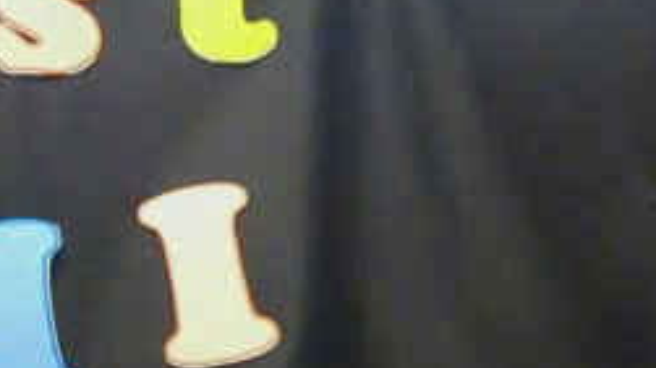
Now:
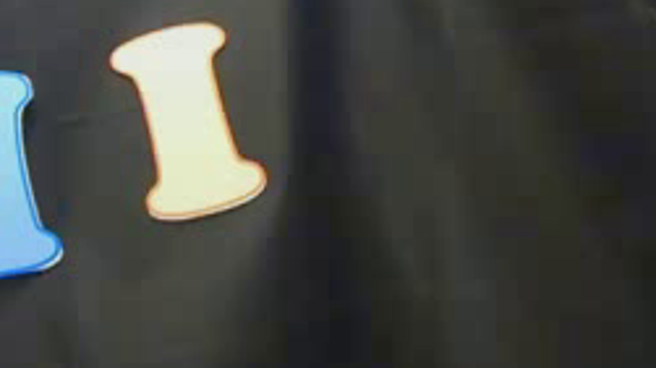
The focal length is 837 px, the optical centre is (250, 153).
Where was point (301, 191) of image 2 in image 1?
[314, 345]
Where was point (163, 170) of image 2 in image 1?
[182, 322]
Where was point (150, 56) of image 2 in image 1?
[175, 212]
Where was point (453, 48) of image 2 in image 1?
[464, 211]
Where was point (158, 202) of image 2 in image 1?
[175, 351]
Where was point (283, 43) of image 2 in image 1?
[304, 201]
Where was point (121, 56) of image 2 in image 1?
[148, 210]
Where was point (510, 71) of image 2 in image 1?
[516, 236]
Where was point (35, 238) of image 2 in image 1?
out of view
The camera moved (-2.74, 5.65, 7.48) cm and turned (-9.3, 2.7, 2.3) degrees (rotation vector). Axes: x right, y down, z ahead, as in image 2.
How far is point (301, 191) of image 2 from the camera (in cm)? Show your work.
Match in image 1: (314, 345)
Lens distortion: too large to triangulate
Estimated depth: about 130.0 cm
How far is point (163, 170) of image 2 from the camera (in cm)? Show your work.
Match in image 1: (182, 322)
Lens distortion: too large to triangulate
Estimated depth: about 122.4 cm
